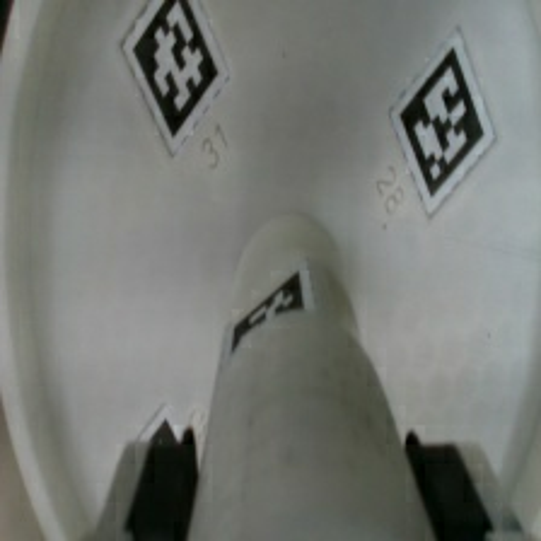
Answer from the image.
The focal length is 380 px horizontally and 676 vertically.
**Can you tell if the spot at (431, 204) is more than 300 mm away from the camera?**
no

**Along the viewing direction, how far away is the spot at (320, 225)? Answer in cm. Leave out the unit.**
13

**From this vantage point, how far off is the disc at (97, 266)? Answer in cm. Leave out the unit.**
13

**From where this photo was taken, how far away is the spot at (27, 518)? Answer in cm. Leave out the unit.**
14

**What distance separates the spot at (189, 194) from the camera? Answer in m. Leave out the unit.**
0.13

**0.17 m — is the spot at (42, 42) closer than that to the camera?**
yes

